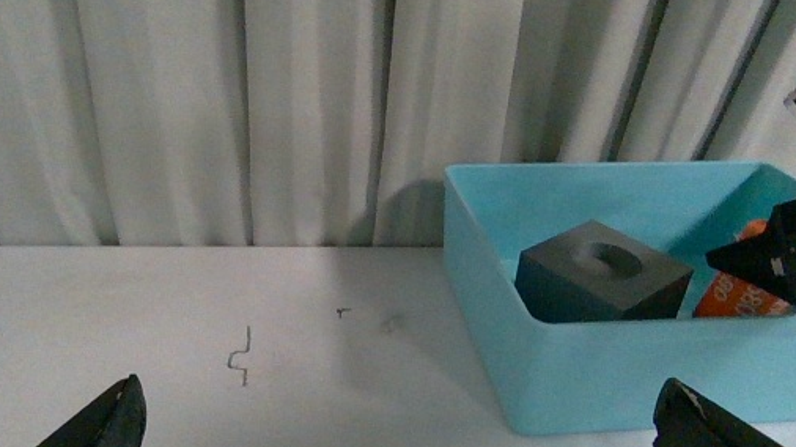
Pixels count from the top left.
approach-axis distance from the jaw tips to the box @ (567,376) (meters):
0.221
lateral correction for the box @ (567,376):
right
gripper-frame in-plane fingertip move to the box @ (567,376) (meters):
right 0.139 and down 0.192
